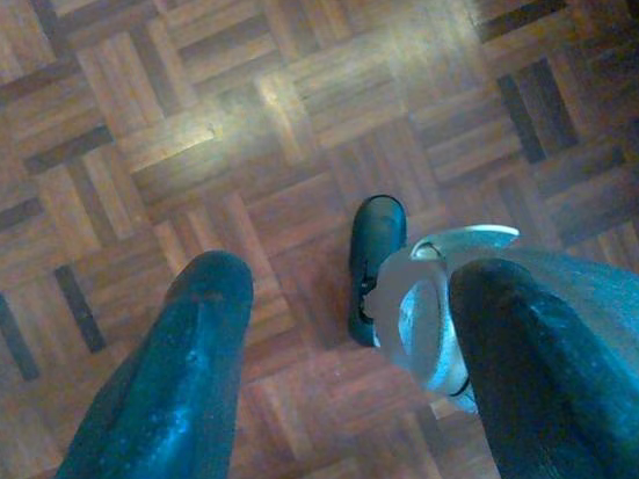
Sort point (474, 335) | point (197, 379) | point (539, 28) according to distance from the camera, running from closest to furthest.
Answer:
point (197, 379), point (474, 335), point (539, 28)

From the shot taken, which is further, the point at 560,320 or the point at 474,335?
the point at 474,335

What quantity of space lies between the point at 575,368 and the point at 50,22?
2.538 feet

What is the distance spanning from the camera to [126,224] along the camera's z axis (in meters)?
0.65

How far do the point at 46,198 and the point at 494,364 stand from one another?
71.0 cm

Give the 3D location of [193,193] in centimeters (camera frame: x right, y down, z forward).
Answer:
(-17.6, -6.4, 64.9)

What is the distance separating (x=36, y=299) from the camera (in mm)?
659

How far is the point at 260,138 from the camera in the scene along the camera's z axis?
646 millimetres

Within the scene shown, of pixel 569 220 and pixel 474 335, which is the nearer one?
pixel 474 335

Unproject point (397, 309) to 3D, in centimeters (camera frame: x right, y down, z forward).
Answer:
(4.8, 4.4, 29.3)

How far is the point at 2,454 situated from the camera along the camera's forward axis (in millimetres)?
662

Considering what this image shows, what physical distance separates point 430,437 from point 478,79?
0.51 m

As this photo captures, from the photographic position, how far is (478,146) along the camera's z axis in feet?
2.12

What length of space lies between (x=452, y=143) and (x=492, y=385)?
1.981 feet

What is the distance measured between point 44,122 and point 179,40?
220 mm

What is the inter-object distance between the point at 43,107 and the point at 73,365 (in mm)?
366

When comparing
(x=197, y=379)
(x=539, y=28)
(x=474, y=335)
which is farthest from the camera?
(x=539, y=28)

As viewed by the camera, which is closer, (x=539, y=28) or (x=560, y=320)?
(x=560, y=320)

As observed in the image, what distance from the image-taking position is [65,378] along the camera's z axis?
2.161ft

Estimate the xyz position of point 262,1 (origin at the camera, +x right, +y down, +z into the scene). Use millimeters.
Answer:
(-78, -324, 641)

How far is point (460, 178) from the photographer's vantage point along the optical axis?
0.65 m

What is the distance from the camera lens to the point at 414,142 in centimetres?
64.6

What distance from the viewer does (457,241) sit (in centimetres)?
29.2
